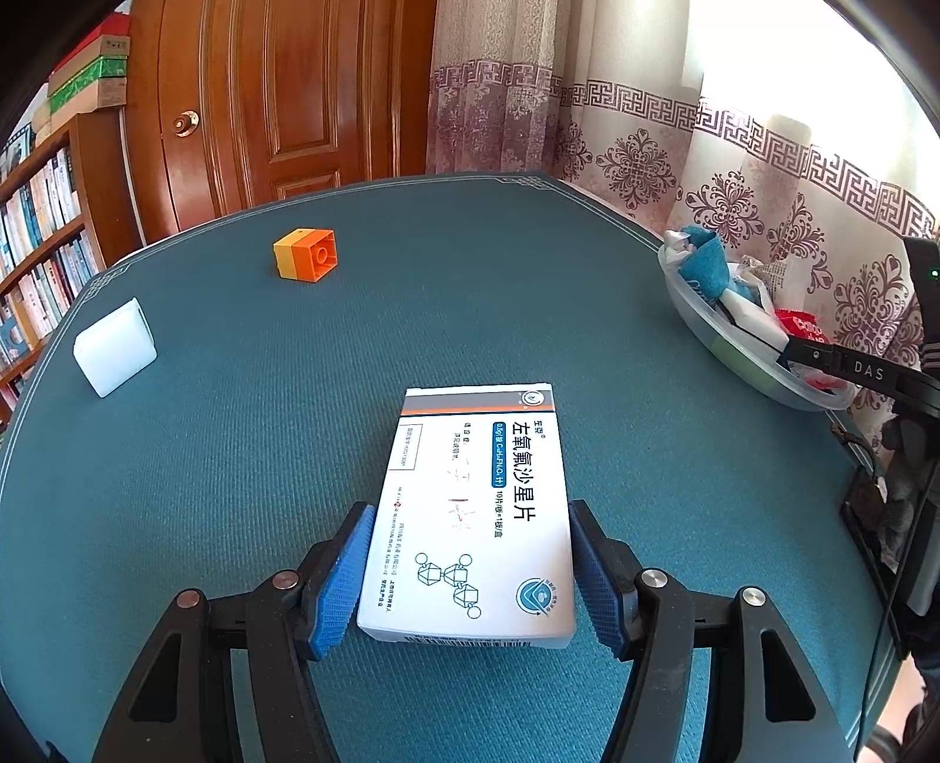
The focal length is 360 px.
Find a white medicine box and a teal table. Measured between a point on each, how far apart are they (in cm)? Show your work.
White medicine box: pixel (476, 517), depth ≈ 11.0 cm
Teal table: pixel (235, 470), depth ≈ 14.2 cm
Difference in the image plane ≈ 11.2 cm
Depth difference = 14.2 − 11.0 = 3.2 cm
Straight-line distance = √(difference in the image plane² + depth difference²) = √(11.2² + 3.2²) = 11.6 cm
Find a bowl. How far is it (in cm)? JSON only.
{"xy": [735, 353], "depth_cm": 19.2}
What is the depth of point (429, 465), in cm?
12.7
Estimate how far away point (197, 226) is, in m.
0.349
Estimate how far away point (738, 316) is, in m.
0.193
